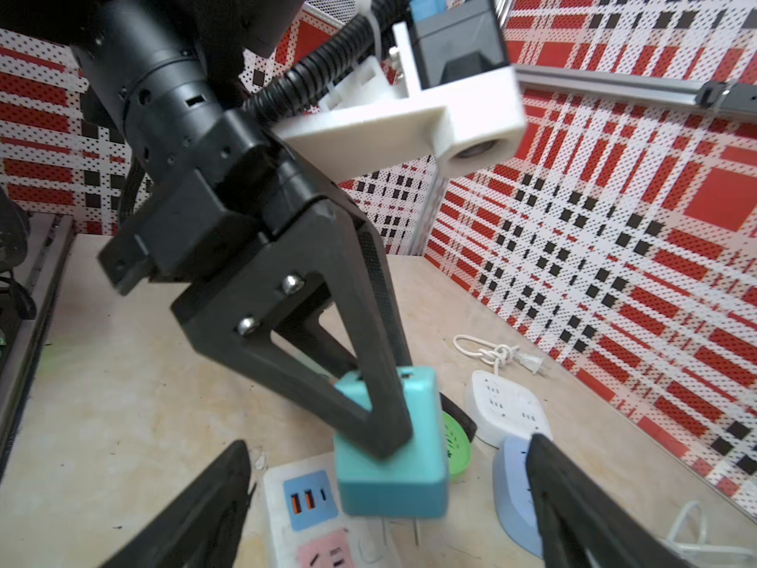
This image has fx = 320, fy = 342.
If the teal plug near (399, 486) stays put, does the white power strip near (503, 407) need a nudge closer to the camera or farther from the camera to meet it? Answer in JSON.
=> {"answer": "closer"}
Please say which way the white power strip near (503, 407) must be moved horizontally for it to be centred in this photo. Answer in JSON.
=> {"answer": "left"}
